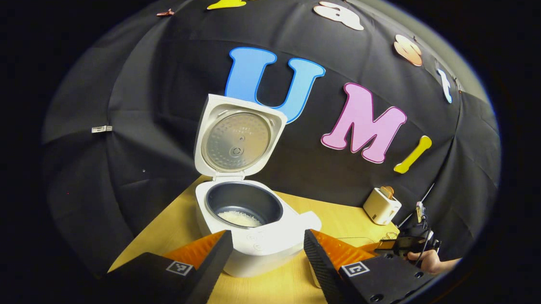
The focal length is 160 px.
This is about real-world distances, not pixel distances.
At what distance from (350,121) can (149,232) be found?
0.787 m

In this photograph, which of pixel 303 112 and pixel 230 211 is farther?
pixel 303 112

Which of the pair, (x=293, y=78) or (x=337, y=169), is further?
(x=337, y=169)

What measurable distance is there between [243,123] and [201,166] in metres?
0.171

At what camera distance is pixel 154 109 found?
0.508m

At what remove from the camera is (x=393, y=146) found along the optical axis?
56.7 centimetres

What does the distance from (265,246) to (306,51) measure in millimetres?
634

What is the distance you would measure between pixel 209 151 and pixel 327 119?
1.406 feet

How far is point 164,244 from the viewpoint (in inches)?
9.95

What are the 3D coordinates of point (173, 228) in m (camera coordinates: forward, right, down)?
(0.325, -0.280, 0.238)

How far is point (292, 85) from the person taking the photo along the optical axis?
0.487 metres

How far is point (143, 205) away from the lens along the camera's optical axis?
51.9 centimetres

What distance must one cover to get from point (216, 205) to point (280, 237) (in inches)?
9.43

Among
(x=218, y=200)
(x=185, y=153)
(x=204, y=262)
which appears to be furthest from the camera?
(x=185, y=153)

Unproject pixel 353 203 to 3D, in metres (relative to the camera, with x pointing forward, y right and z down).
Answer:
(0.744, 0.472, 0.322)

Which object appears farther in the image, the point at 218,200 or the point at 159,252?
the point at 218,200

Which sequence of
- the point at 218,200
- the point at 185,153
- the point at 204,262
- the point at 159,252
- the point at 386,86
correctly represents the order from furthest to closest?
the point at 185,153, the point at 386,86, the point at 218,200, the point at 159,252, the point at 204,262

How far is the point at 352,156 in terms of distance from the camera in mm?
606

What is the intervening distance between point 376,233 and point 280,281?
1.968 ft

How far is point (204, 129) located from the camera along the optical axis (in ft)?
1.103

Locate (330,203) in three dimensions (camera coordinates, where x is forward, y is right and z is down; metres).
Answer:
(0.763, 0.332, 0.319)

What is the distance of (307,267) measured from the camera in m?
0.310

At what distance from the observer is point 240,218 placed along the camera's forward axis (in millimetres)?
429
